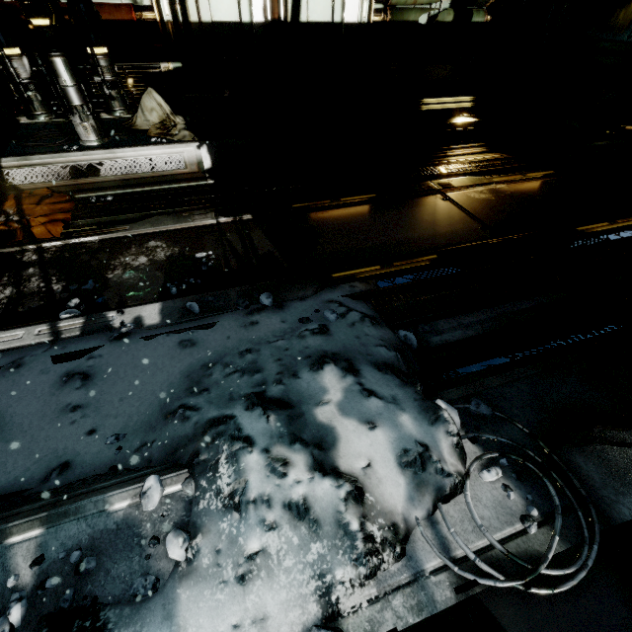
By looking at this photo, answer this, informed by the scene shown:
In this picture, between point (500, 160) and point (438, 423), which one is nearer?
point (438, 423)

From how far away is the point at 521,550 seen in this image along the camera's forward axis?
1.48 m

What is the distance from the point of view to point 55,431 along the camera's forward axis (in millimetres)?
2195

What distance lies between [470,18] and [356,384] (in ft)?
29.6

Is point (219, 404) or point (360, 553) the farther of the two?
point (219, 404)

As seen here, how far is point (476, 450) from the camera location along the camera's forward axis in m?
1.80

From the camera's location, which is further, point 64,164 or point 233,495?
point 64,164

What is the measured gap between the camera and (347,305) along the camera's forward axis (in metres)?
3.16

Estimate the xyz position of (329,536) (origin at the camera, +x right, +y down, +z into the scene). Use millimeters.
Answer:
(56, 934, 1338)

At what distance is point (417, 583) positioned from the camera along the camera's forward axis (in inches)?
54.8

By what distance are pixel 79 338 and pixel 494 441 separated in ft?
11.2

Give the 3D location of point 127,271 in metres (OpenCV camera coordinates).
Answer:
(-2.14, -0.51, 3.59)

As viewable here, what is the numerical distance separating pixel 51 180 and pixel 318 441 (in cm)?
588

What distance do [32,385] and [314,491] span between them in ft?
8.20

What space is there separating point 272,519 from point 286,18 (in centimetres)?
799

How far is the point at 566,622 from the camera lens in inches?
51.6

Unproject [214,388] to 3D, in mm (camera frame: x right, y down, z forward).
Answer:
(-724, 519, 2260)

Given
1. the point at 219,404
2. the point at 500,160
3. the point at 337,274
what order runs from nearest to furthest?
1. the point at 219,404
2. the point at 337,274
3. the point at 500,160

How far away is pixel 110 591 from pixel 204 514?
17.6 inches

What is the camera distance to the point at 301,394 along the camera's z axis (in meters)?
2.02

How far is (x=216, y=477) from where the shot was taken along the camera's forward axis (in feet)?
5.14

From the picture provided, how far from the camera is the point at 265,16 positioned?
19.0 ft

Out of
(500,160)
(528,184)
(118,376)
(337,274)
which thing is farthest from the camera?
(500,160)
